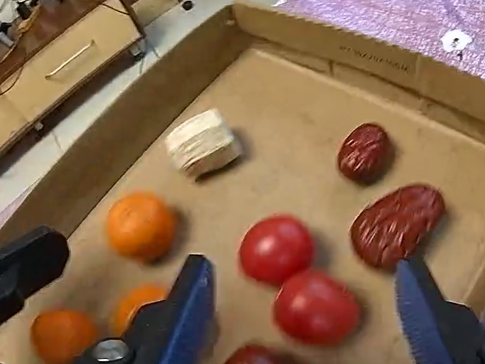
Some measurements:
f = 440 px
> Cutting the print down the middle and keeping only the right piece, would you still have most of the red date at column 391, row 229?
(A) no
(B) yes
(B) yes
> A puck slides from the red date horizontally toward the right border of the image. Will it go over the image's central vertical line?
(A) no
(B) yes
(A) no
